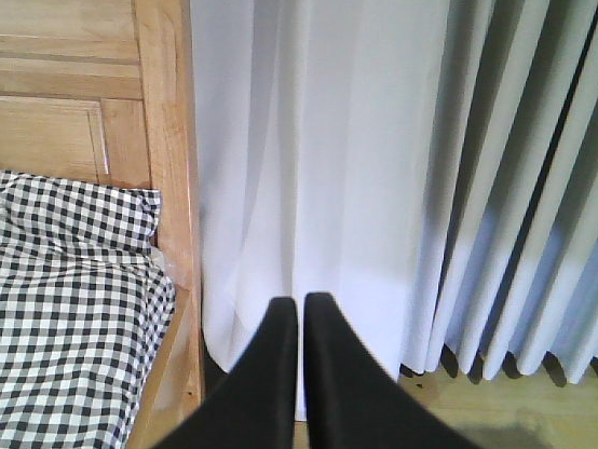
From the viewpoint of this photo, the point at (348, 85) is 86.8 cm away.
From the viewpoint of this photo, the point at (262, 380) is 8.4 cm away.
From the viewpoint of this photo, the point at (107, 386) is 62.8 cm away.
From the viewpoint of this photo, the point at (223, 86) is 89.6 cm away.
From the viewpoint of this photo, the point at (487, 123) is 98.6 cm away.
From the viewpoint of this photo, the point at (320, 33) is 79.4 cm away.
